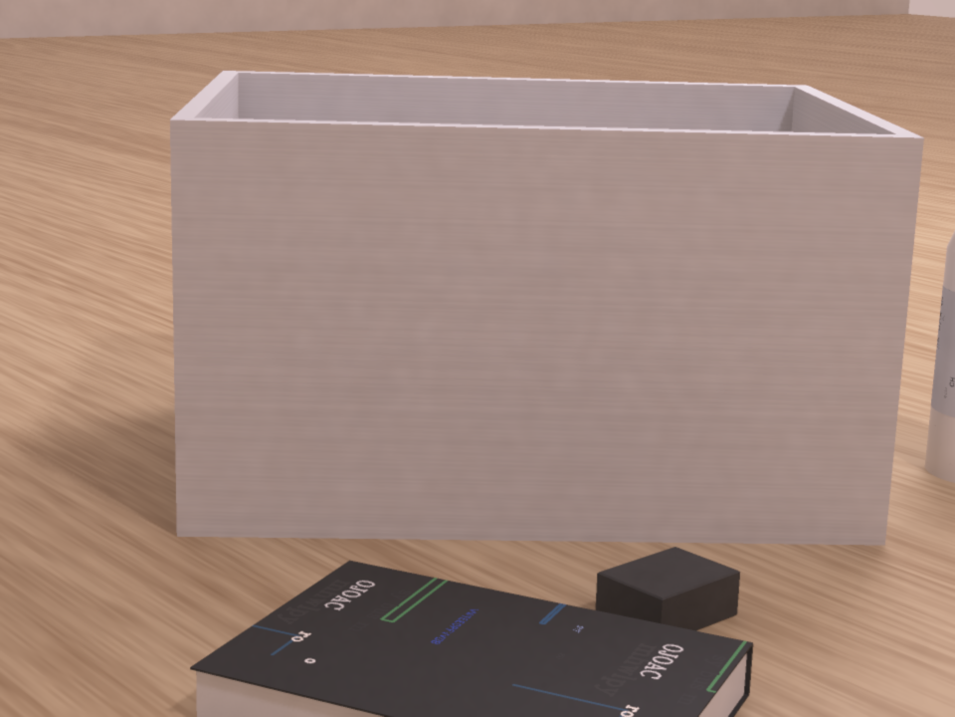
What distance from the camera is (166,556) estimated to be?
0.879m

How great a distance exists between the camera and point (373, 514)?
0.908m

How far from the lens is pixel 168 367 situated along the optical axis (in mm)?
1230

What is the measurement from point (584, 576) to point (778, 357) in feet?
0.505

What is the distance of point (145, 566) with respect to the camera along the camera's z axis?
0.865m

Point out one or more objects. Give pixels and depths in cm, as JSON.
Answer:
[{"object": "book", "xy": [464, 657], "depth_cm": 71.2}]

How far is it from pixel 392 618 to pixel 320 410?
0.174 meters

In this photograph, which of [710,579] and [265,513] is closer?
[710,579]

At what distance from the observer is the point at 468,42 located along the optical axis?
4.245m

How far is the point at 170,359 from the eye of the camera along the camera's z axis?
1.252 meters

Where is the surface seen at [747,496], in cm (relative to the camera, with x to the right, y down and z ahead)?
(14.4, 7.4, 91.4)

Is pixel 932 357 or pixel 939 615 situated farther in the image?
pixel 932 357

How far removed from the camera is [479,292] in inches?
34.63

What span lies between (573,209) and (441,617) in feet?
0.765

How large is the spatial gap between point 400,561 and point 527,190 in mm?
201

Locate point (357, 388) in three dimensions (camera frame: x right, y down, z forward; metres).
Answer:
(-0.062, 0.016, 0.890)

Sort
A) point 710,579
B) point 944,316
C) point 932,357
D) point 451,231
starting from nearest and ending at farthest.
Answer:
1. point 710,579
2. point 451,231
3. point 944,316
4. point 932,357

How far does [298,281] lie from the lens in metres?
0.874
